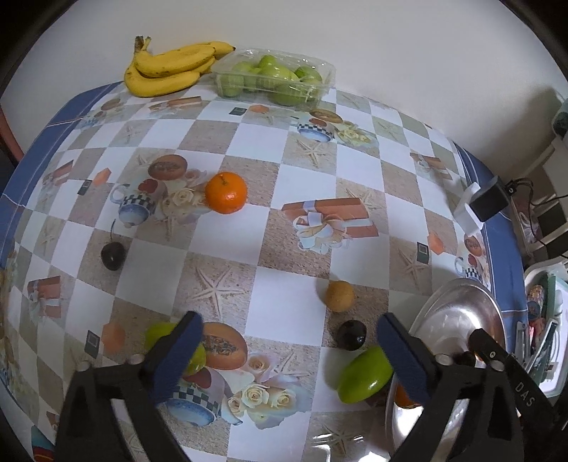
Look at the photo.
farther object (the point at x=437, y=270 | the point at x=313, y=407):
the point at x=437, y=270
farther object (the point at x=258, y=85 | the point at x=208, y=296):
the point at x=258, y=85
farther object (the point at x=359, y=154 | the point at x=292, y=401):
the point at x=359, y=154
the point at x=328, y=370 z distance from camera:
16.8 cm
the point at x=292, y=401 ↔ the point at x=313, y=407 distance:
2.0 cm
